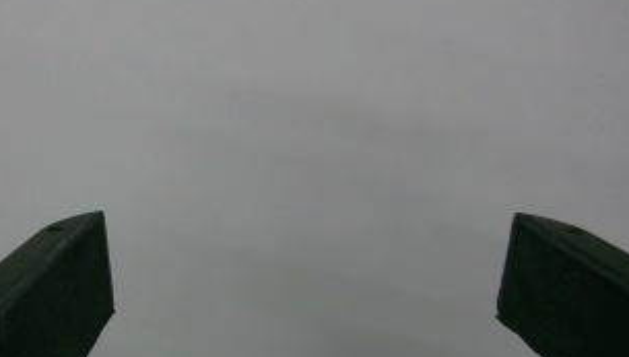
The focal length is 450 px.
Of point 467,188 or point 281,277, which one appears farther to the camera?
point 467,188

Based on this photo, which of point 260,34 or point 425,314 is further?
point 260,34

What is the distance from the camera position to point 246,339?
131 millimetres

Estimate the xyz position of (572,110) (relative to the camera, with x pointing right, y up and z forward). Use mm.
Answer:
(105, 28, 198)

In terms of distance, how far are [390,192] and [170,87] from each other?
0.099m

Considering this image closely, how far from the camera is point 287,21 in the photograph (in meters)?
0.214

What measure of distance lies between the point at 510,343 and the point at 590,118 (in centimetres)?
10.7

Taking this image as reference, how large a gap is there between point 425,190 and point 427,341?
0.179 ft

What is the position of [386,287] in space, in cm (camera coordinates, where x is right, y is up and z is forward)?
(2.3, -3.5, 14.5)

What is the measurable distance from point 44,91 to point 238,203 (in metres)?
0.099

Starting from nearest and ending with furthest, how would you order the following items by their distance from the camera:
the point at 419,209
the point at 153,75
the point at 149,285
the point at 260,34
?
the point at 149,285, the point at 419,209, the point at 153,75, the point at 260,34

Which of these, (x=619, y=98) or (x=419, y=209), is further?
(x=619, y=98)

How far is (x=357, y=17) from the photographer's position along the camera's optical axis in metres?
0.220

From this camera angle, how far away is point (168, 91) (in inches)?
7.19

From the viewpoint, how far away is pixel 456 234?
15.9cm

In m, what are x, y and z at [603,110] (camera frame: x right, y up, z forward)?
(0.118, 0.028, 0.200)

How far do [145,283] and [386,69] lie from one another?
13.4cm

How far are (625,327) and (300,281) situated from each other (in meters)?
0.089

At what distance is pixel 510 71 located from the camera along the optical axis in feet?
0.683

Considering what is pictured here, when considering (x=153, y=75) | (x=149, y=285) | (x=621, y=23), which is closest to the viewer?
(x=149, y=285)

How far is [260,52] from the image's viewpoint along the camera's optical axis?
0.201 m

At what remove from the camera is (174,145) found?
0.168 meters

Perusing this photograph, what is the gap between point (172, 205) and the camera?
15.3cm
